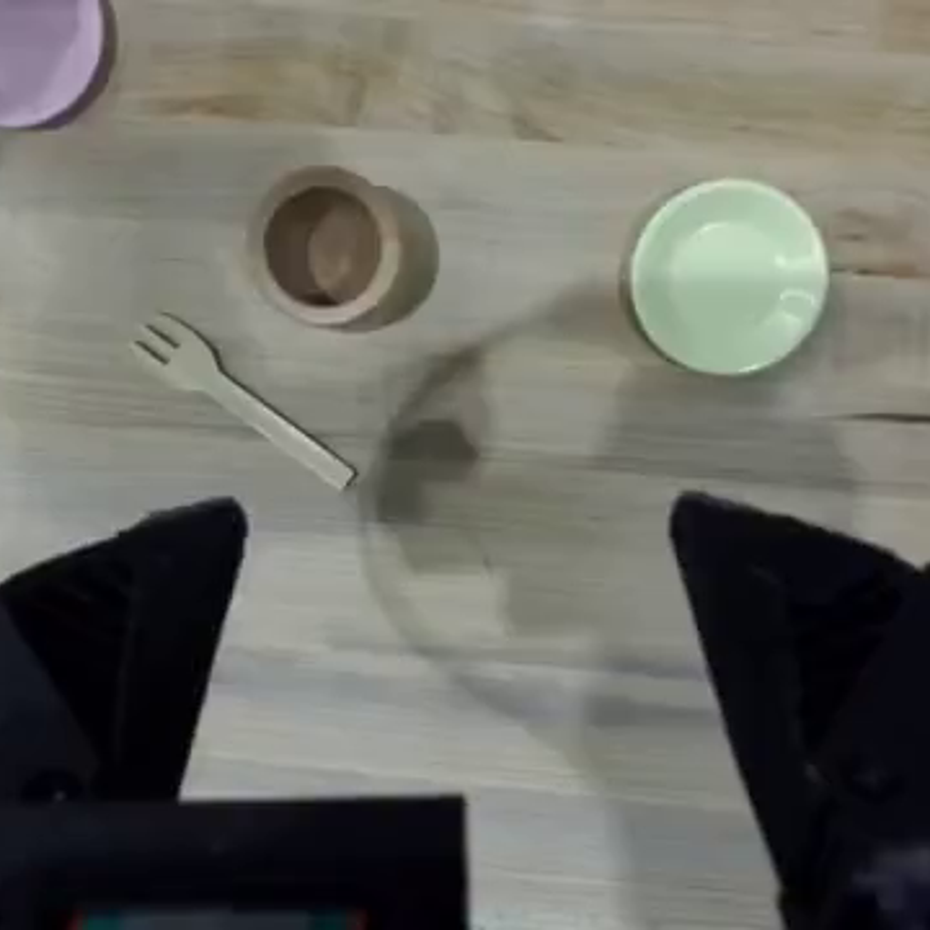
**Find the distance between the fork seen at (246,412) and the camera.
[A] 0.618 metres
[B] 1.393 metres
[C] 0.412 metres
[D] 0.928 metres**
[C]

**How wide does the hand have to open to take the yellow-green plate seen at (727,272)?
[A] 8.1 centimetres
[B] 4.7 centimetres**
[A]

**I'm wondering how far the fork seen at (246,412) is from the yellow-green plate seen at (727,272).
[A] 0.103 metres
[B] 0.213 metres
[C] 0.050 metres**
[B]

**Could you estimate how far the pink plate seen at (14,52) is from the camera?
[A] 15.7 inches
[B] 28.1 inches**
[A]

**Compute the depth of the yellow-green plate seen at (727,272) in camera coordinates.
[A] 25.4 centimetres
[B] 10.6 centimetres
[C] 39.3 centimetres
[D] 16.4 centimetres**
[C]

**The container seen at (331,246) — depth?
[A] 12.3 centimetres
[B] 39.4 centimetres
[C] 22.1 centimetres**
[B]

